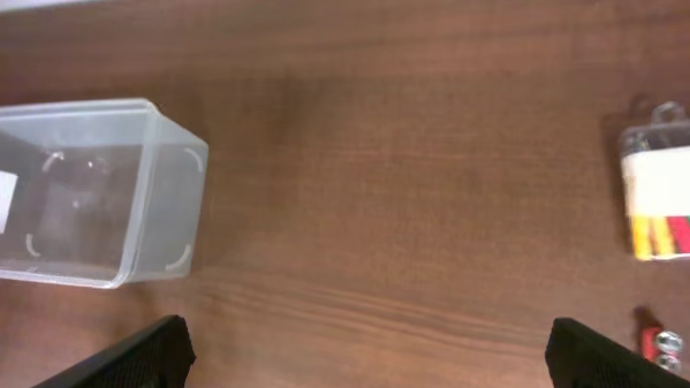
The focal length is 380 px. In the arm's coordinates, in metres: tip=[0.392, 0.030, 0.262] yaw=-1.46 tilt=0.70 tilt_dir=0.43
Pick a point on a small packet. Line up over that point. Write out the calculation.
Small packet: pixel (677, 199)
Where the gripper would land: (440, 300)
Offset right in the image ≈ 0.185 m
Offset up in the image ≈ 0.078 m
Image right, in the arm's axes = (cos(yaw), sin(yaw)) = (cos(-1.46), sin(-1.46)) = (0.111, -0.994)
Image up, in the arm's axes = (-sin(yaw), cos(yaw)) = (0.994, 0.111)
Move = offset right × image right + offset up × image up = 0.185 × (0.111, -0.994) + 0.078 × (0.994, 0.111) = (0.098, -0.175) m
New position = tip + move = (0.392, 0.030) + (0.098, -0.175) = (0.490, -0.145) m
Distance to move = √(0.098² + (-0.175)²) = 0.201 m
Lined up to begin with (within 0.02 m)? 0.201 ≥ 0.02, so no
